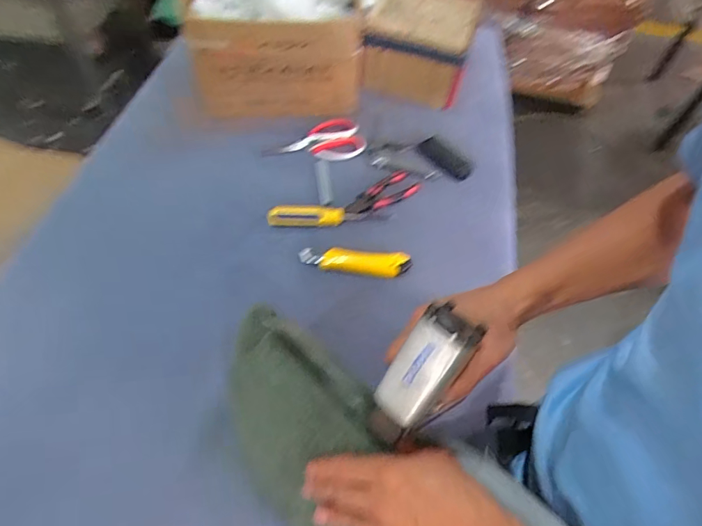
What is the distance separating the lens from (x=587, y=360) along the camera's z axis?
1.425ft

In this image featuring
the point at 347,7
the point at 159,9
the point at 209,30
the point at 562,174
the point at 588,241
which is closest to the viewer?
the point at 588,241

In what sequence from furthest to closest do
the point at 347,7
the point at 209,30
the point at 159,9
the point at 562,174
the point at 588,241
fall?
the point at 562,174 → the point at 159,9 → the point at 347,7 → the point at 209,30 → the point at 588,241

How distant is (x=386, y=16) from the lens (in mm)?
793

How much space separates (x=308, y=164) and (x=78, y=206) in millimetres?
373

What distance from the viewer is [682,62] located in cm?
211.8

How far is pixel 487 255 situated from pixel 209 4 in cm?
65.1

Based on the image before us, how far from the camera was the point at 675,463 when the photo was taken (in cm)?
22.9

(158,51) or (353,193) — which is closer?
(353,193)

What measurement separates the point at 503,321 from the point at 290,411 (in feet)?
0.697

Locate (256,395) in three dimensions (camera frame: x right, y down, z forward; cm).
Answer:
(-9.6, 13.6, 44.0)

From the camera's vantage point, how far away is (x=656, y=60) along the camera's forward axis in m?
2.098

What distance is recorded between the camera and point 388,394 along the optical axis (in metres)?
0.335

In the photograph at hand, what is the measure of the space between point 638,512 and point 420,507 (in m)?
0.134

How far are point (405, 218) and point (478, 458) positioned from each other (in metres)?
0.444

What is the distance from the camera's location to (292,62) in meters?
0.739

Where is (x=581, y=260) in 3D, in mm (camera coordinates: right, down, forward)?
(201, -2, 375)

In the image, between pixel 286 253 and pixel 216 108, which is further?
pixel 216 108

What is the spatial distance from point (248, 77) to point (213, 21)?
114mm

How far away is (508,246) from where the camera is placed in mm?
779

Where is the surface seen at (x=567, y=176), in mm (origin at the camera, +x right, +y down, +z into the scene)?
(949, -379, 1881)

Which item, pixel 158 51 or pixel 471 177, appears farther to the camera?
pixel 158 51

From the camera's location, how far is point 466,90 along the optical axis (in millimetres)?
962
